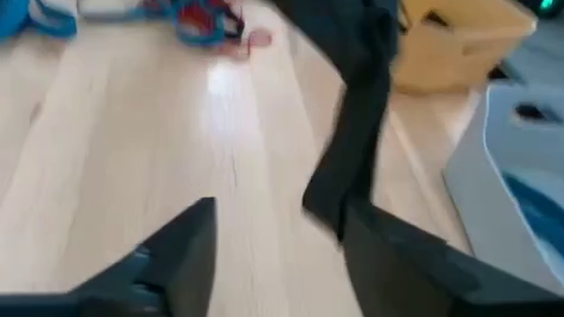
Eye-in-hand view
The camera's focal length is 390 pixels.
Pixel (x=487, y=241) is 20 millimetres above the tabletop.
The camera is 232 millimetres above the tabletop.
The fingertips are 142 millimetres off the tabletop.
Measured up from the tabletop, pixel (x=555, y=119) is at 53 millimetres.
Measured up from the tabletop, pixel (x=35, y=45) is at 0 millimetres.
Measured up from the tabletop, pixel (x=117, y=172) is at 0 millimetres.
